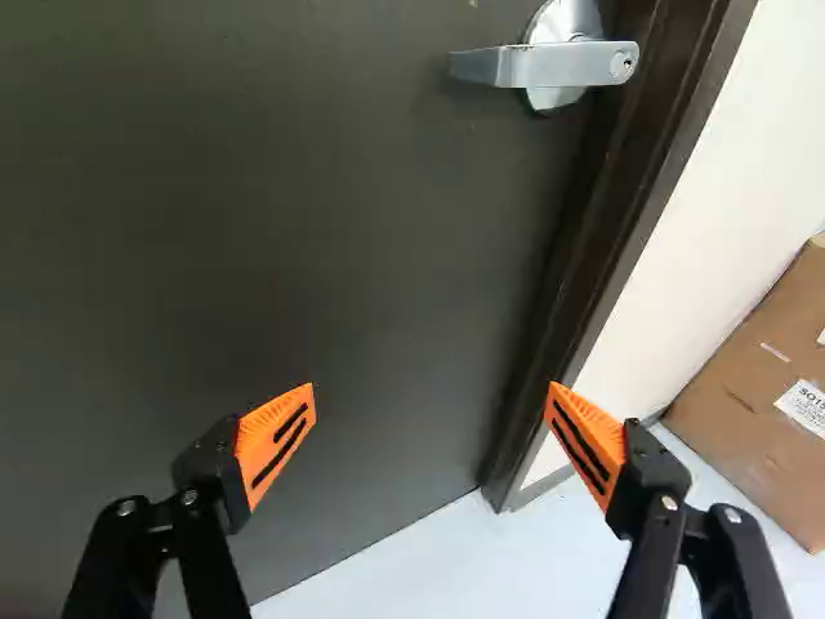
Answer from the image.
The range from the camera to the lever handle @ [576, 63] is 20.6 centimetres.
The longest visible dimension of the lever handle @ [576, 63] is 13.9 centimetres.
